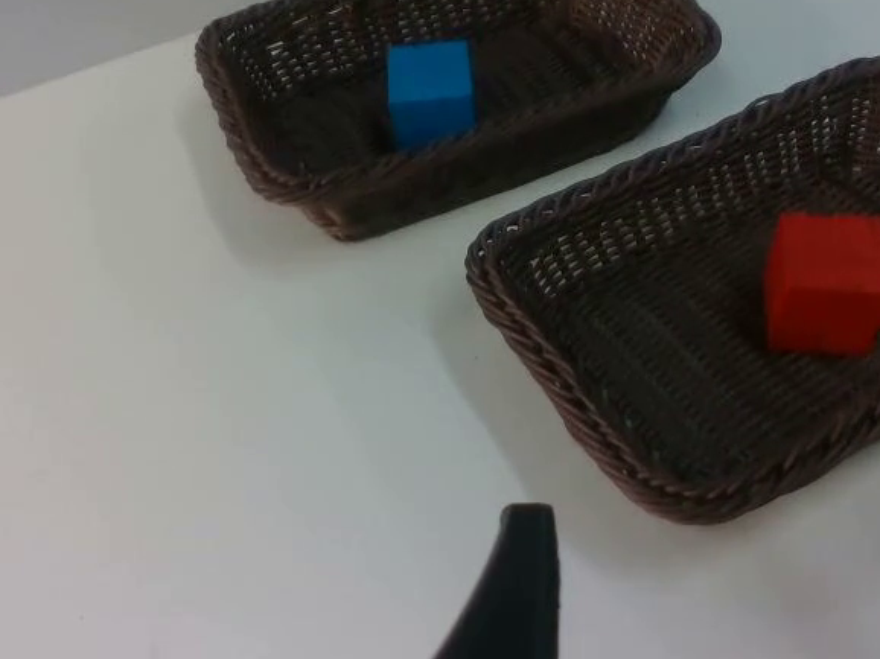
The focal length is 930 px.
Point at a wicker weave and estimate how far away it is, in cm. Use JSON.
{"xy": [620, 283], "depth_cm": 51.0}
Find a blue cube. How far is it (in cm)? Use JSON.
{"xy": [431, 81], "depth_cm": 54.8}
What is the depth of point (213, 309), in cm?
53.7
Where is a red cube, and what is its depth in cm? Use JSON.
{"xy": [830, 288], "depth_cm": 43.3}
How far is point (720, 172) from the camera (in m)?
0.52
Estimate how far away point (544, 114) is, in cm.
52.2
